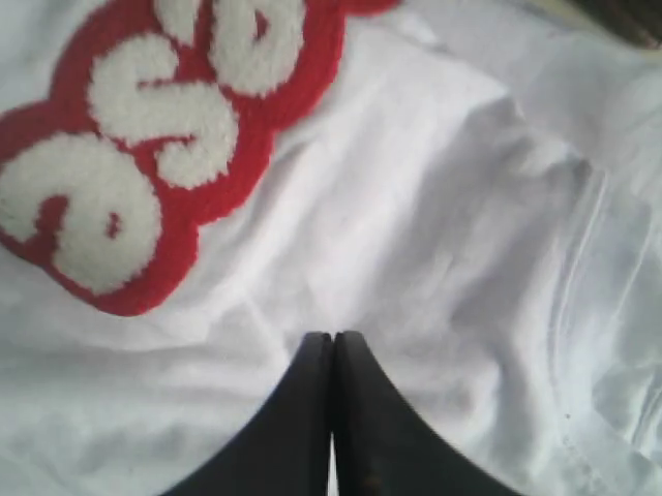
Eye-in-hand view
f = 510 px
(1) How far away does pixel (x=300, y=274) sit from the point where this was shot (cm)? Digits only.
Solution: 18.0
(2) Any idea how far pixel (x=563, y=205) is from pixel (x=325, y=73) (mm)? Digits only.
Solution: 90
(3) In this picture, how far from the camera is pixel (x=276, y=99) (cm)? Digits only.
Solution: 15.4
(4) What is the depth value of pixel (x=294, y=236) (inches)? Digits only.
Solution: 6.8
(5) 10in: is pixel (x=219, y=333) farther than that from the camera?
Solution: No.
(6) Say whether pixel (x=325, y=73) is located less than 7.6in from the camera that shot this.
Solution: Yes.
